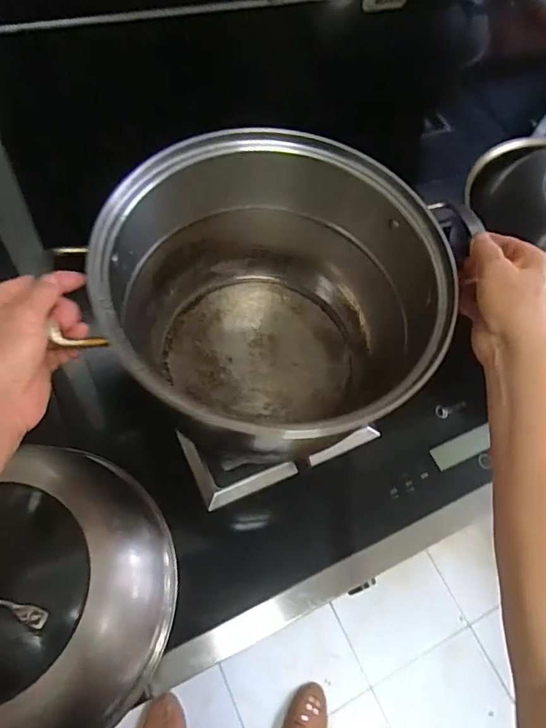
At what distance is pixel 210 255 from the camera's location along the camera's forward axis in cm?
58.2

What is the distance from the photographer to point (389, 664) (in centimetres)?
117.1

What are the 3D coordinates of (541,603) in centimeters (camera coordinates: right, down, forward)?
(16.0, 14.3, 29.8)

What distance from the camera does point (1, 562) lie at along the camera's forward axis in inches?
17.09

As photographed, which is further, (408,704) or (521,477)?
(408,704)

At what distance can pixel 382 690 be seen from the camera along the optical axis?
116.1 cm

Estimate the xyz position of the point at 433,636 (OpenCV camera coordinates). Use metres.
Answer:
(0.371, 0.629, 1.156)

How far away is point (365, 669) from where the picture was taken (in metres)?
1.179

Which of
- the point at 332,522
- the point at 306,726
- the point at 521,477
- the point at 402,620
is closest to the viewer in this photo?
the point at 521,477

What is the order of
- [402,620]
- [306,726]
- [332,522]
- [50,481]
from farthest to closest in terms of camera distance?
[402,620] > [306,726] > [332,522] > [50,481]

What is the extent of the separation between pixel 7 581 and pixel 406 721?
1068mm

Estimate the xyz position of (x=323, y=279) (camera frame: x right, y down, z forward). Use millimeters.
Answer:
(60, -100, 589)

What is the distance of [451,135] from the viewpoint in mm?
896

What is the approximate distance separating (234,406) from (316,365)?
0.353 feet

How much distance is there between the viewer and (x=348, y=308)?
0.589 meters

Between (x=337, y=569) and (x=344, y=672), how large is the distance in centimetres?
82.7

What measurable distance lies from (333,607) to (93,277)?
1092 millimetres

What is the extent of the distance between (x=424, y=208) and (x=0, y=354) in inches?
14.41

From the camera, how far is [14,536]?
45.1 centimetres

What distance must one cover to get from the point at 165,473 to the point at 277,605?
35.1cm

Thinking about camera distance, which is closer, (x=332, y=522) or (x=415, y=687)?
(x=332, y=522)

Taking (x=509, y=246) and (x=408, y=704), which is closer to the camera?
(x=509, y=246)

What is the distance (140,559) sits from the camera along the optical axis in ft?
1.470
